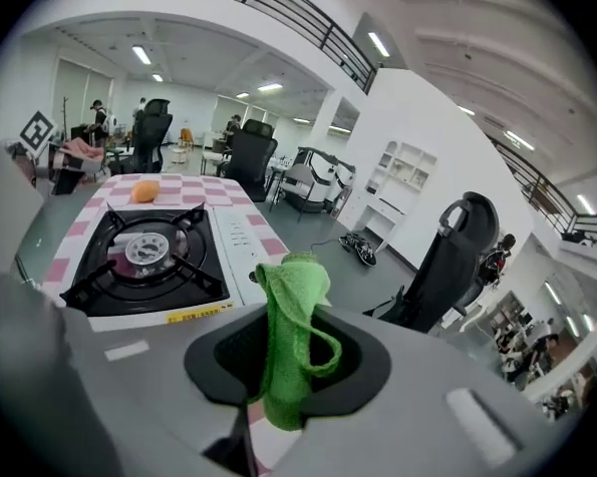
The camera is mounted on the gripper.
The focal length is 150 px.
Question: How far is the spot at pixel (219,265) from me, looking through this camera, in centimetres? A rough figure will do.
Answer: 21 cm or so.

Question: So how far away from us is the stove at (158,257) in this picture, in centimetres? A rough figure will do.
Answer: 17 cm.

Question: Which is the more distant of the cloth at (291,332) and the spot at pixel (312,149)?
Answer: The spot at pixel (312,149) is farther.

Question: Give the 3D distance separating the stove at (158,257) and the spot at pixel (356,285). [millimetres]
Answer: It's about 1769 mm.

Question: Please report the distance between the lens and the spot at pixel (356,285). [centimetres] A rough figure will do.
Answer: Approximately 163 cm.

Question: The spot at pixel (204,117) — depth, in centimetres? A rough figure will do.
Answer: That's 424 cm.

